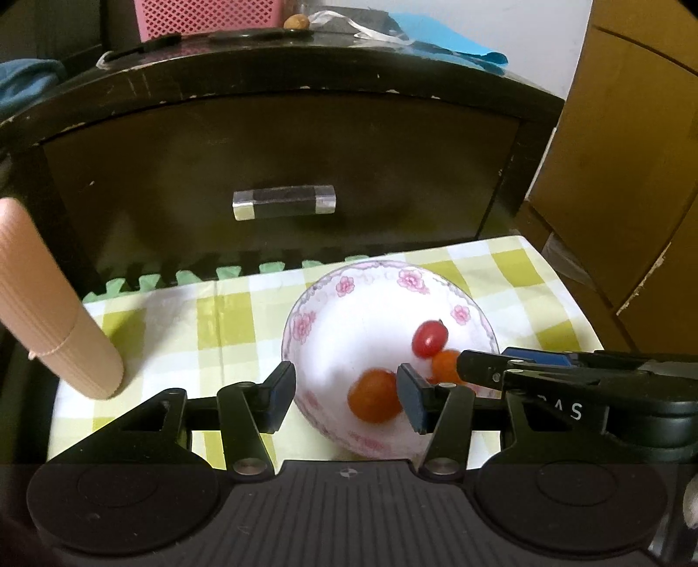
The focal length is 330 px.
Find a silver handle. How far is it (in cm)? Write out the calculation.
Location: (284, 202)
Edges: (232, 206), (336, 197)
Size in pixels = √((336 - 232)² + (206 - 197)²) = 104 px
True size ≈ 9.2 cm
Distance from the camera = focal length × true size / size in pixels = 330 × 9.2 / 104 = 29.2 cm
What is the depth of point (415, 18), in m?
0.372
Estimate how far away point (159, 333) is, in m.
0.278
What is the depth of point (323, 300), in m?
0.295
